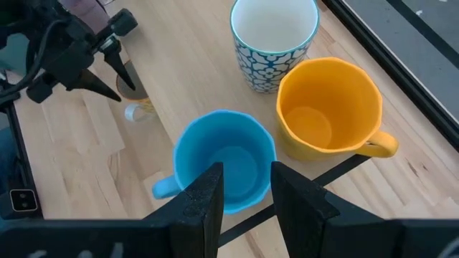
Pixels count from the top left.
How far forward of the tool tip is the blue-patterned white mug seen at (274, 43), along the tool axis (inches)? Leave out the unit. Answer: 5.5
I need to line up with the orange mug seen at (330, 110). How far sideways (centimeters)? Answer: right: 10.9
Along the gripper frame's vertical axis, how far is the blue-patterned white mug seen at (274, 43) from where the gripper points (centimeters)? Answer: up: 5.7
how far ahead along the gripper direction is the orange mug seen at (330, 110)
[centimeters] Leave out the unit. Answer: 16.5
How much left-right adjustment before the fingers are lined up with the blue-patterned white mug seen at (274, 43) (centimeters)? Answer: right: 3.4
